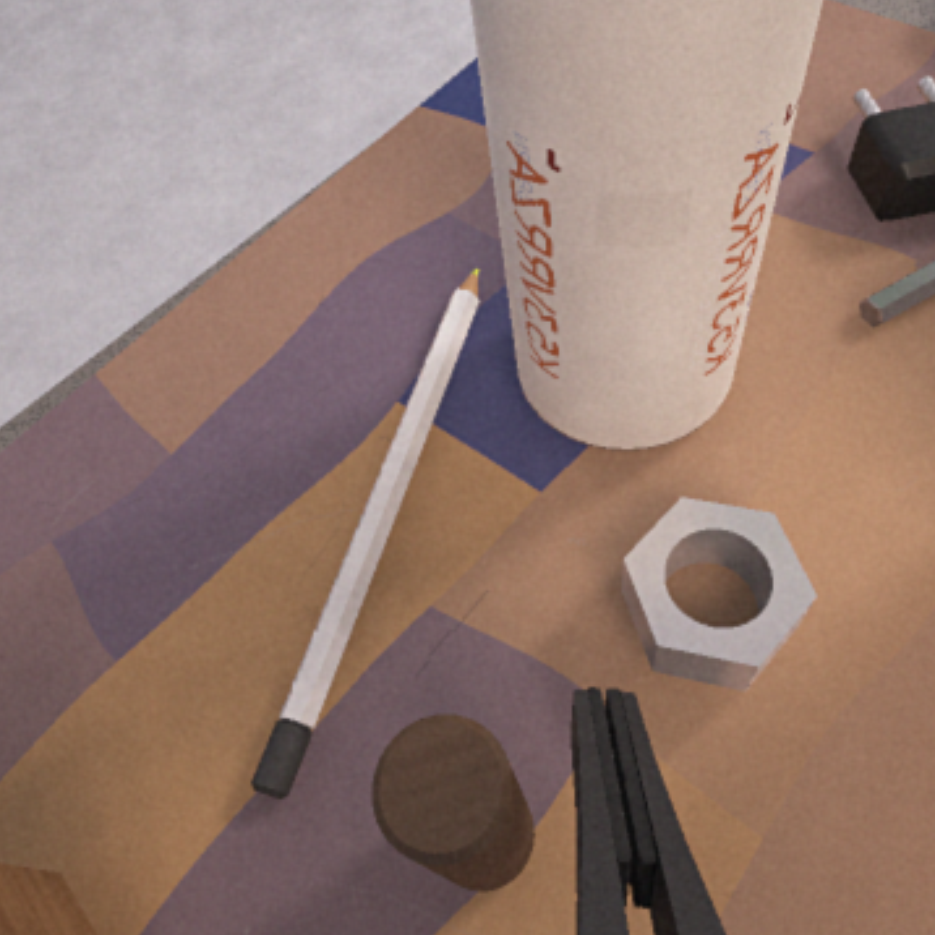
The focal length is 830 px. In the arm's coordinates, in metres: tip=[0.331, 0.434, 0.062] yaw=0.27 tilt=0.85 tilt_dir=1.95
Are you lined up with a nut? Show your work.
Nut: at (737, 552)
Spot straight below the gripper: (599, 767)
Offset right in the picture ≈ 0.029 m
Offset up in the picture ≈ 0.042 m
Picture right, in the arm's axes = (cos(yaw), sin(yaw)) = (cos(0.27), sin(0.27)) = (0.964, 0.267)
Picture up, in the arm's axes = (-sin(yaw), cos(yaw)) = (-0.267, 0.964)
Move = offset right * picture right + offset up * picture up = 0.029 * (0.964, 0.267) + 0.042 * (-0.267, 0.964) = (0.017, 0.048) m
Target = tip + move = (0.331, 0.434) + (0.017, 0.048) = (0.348, 0.482) m
Length of the move = sqrt(0.017^2 + 0.048^2) = 0.051 m
Lined up (within 0.02 m)? 0.051 >= 0.02, so no
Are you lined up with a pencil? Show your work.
Pencil: at (364, 554)
Spot straight below the gripper: (599, 767)
Offset right in the picture ≈ -0.050 m
Offset up in the picture ≈ 0.043 m
Picture right, in the arm's axes = (cos(yaw), sin(yaw)) = (cos(0.27), sin(0.27)) = (0.964, 0.267)
Picture up, in the arm's axes = (-sin(yaw), cos(yaw)) = (-0.267, 0.964)
Move = offset right * picture right + offset up * picture up = -0.050 * (0.964, 0.267) + 0.043 * (-0.267, 0.964) = (-0.060, 0.028) m
Target = tip + move = (0.331, 0.434) + (-0.060, 0.028) = (0.271, 0.462) m
Length of the move = sqrt((-0.060)^2 + 0.028^2) = 0.066 m
Lined up (within 0.02 m)? 0.066 >= 0.02, so no
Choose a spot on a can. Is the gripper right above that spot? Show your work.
Can: at (641, 87)
Spot straight below the gripper: (599, 767)
Offset right in the picture ≈ 0.007 m
Offset up in the picture ≈ 0.070 m
Picture right, in the arm's axes = (cos(yaw), sin(yaw)) = (cos(0.27), sin(0.27)) = (0.964, 0.267)
Picture up, in the arm's axes = (-sin(yaw), cos(yaw)) = (-0.267, 0.964)
Move = offset right * picture right + offset up * picture up = 0.007 * (0.964, 0.267) + 0.070 * (-0.267, 0.964) = (-0.012, 0.069) m
Target = tip + move = (0.331, 0.434) + (-0.012, 0.069) = (0.319, 0.503) m
Length of the move = sqrt((-0.012)^2 + 0.069^2) = 0.070 m
Lined up (within 0.02 m)? 0.070 >= 0.02, so no
